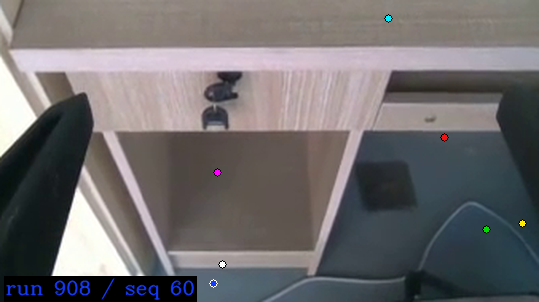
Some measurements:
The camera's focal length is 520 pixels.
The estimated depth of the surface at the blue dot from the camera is 40 inches.
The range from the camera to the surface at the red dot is 48 inches.
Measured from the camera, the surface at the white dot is 40 inches away.
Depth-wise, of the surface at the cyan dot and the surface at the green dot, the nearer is the surface at the cyan dot.
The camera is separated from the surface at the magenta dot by 40 inches.
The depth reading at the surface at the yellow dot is 44 inches.
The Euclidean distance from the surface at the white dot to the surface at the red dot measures 23 inches.
